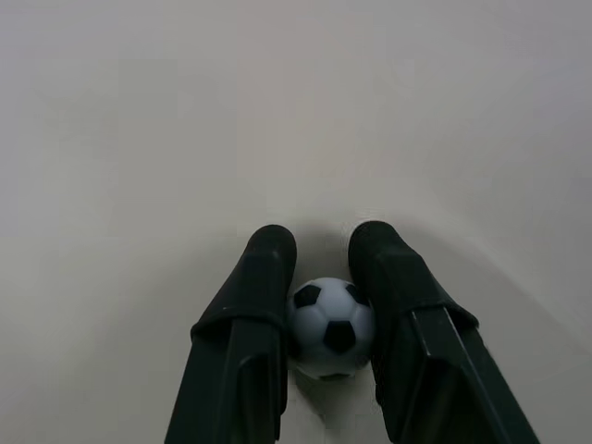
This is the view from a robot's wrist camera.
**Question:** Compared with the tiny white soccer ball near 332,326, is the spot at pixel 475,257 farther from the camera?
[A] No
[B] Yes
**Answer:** B

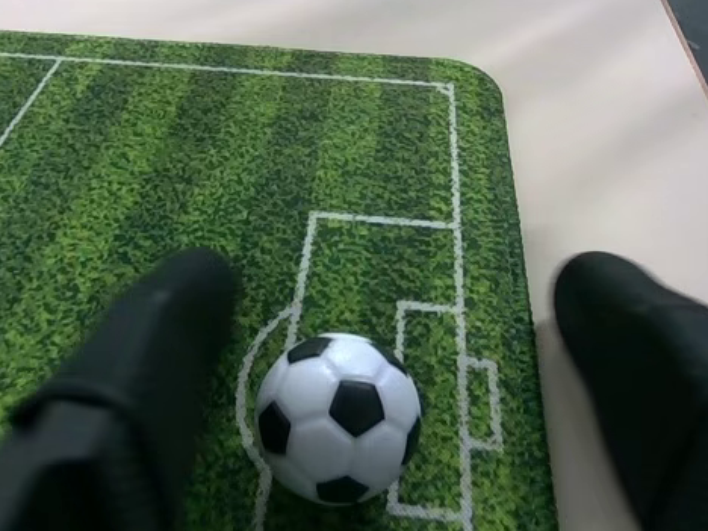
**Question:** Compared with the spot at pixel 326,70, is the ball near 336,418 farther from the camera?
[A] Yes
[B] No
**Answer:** B

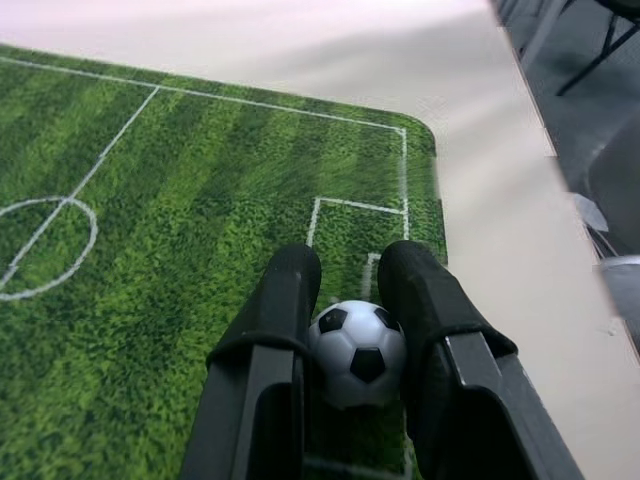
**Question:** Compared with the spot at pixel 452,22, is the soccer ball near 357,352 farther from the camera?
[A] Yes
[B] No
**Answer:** B

